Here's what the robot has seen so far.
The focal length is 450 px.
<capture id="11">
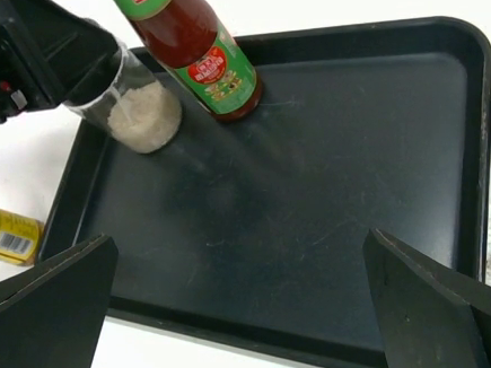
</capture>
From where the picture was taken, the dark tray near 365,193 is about 30 cm away.
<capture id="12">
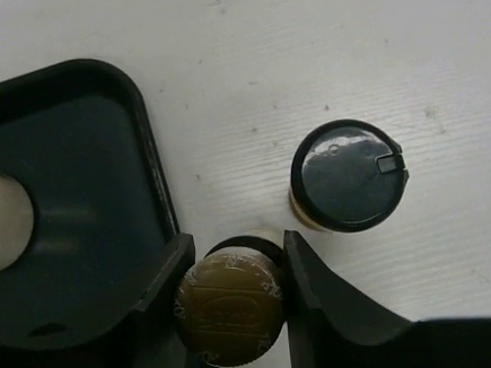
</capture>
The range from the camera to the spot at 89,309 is 9 cm.
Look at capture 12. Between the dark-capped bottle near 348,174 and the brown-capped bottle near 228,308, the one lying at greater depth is the dark-capped bottle.
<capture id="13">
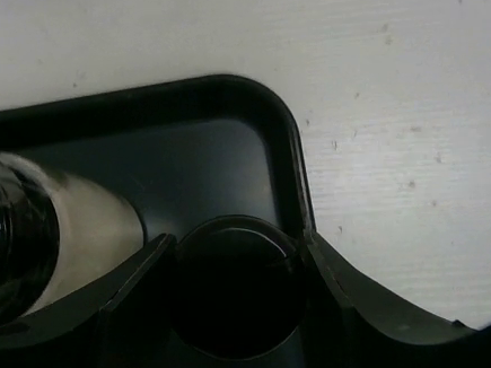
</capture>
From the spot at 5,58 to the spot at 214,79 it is 13 cm.
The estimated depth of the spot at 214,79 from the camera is 22 cm.
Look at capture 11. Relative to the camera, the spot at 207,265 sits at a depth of 34 cm.
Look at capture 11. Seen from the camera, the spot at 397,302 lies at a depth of 11 cm.
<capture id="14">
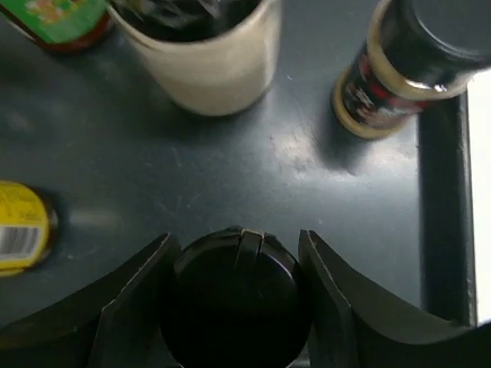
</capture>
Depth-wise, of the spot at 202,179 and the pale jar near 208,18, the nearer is the pale jar near 208,18.
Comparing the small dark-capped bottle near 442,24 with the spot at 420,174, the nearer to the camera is the small dark-capped bottle near 442,24.
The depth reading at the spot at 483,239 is 21 cm.
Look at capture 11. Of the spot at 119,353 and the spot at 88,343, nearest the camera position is the spot at 88,343.
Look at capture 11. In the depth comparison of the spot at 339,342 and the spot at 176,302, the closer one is the spot at 339,342.
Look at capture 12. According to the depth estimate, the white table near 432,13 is 27 cm from the camera.
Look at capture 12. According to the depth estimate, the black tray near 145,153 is 25 cm from the camera.
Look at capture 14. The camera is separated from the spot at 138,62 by 23 cm.
